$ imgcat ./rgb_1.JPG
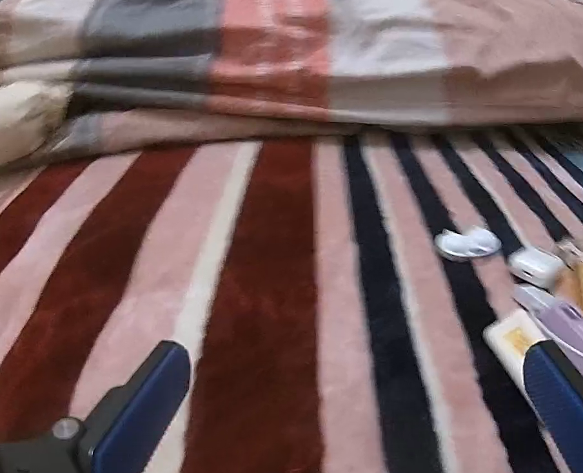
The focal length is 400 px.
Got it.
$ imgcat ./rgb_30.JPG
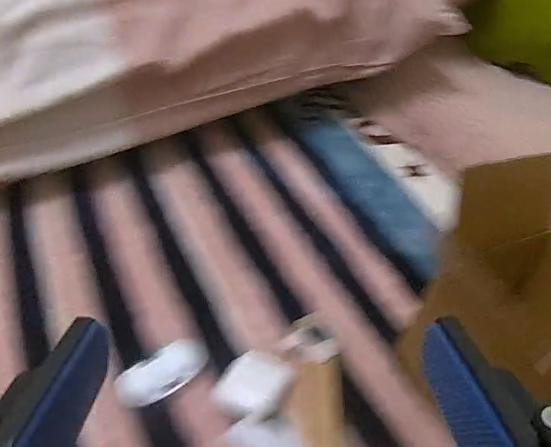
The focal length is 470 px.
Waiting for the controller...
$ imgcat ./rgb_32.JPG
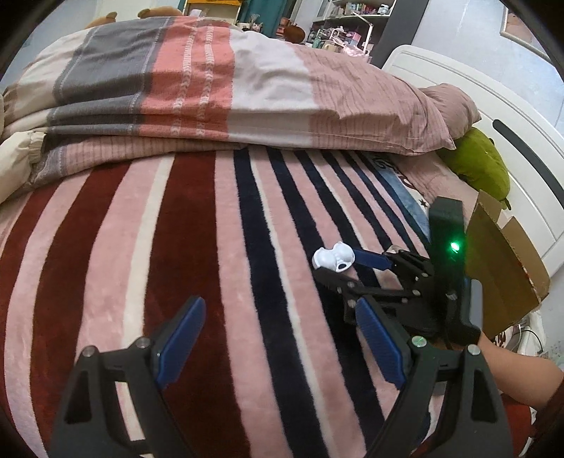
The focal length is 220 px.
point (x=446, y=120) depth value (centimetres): 42.2
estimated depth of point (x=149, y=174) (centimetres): 27.5
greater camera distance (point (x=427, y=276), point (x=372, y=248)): point (x=372, y=248)
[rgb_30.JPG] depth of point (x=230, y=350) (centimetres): 35.6
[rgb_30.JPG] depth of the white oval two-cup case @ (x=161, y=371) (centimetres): 32.0
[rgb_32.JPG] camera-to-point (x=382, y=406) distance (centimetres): 15.4
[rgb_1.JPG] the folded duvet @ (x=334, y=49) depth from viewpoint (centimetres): 49.4
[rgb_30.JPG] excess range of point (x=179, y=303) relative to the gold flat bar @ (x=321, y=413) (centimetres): 6.6
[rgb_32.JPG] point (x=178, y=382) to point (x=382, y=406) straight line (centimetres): 19.7
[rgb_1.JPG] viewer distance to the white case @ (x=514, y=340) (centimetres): 22.2
